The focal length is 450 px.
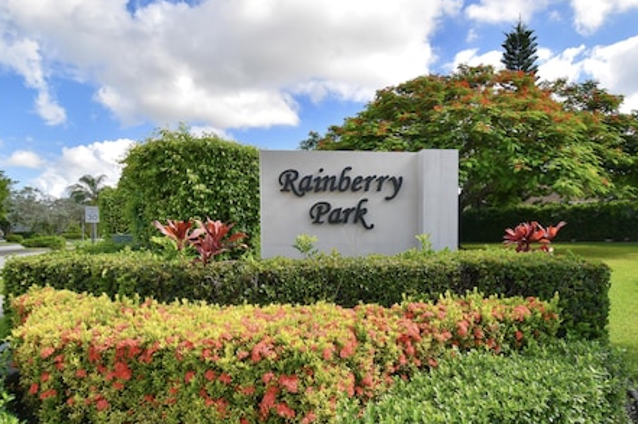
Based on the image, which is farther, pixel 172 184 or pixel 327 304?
pixel 172 184

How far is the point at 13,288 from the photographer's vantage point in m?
5.18

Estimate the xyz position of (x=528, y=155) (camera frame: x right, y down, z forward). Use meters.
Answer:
(5.81, -1.53, 12.52)

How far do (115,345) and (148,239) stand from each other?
602cm

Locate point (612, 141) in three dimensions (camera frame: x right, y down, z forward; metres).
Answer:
(10.05, -2.39, 15.44)

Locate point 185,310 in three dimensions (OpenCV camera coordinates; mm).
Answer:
(-1057, 789, 3568)

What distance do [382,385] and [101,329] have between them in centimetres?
193

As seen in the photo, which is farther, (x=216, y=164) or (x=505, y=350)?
(x=216, y=164)

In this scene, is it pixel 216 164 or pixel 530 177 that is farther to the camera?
pixel 530 177

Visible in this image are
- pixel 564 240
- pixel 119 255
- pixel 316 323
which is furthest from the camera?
pixel 564 240

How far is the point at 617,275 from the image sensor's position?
11378mm

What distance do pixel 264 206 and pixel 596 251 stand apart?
54.9ft

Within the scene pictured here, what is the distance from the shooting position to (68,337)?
2.89 m

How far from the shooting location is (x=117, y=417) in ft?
9.06

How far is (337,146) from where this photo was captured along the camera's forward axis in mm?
16409

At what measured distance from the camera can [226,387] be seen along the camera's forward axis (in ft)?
8.74

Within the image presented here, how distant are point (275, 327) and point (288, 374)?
0.40 metres

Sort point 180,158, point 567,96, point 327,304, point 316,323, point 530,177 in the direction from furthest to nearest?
point 567,96
point 530,177
point 180,158
point 327,304
point 316,323

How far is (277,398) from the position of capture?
2.60m

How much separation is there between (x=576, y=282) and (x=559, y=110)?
11035mm

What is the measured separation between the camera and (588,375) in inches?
121

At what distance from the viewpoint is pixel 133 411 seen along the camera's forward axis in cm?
279

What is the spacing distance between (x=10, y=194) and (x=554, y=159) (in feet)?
229
